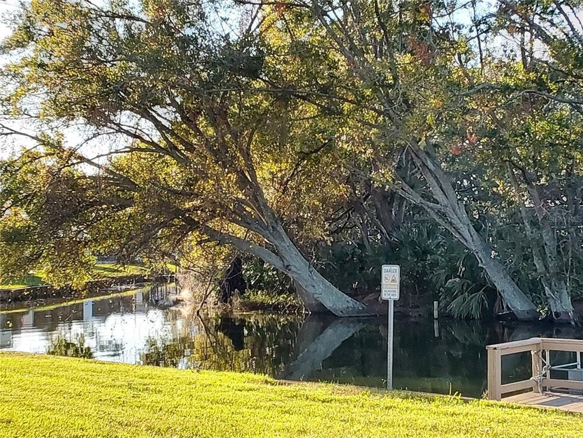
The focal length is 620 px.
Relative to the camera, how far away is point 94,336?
65.8 ft

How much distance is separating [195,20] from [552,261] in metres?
13.8

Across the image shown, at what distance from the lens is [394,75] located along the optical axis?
1466cm

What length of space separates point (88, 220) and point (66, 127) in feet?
12.1

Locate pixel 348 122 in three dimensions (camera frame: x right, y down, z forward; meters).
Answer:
(1.60, -2.68, 17.36)

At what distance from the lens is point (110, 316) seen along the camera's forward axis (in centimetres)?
2666

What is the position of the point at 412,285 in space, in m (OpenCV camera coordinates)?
(5.20, 2.84, 26.94)

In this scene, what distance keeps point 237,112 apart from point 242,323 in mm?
9253

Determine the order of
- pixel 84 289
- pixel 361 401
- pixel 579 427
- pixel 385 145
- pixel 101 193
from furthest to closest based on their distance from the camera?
pixel 84 289
pixel 101 193
pixel 385 145
pixel 361 401
pixel 579 427

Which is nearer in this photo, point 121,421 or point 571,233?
point 121,421

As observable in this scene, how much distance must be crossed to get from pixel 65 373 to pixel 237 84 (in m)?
9.99

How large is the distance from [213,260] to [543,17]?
15.6m

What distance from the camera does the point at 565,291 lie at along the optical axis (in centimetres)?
2173

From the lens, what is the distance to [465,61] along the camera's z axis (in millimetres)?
15398

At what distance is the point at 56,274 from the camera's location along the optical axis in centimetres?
2127

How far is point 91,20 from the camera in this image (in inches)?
657

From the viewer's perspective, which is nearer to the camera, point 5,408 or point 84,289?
point 5,408

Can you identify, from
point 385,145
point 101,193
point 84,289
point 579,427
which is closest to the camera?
point 579,427

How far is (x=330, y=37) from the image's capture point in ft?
54.3

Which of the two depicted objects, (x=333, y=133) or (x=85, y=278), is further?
(x=85, y=278)

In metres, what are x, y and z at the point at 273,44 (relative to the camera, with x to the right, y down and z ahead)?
(-0.52, -5.05, 18.03)

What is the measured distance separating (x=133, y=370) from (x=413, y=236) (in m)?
18.8

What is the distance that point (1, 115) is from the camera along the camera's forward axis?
728 inches
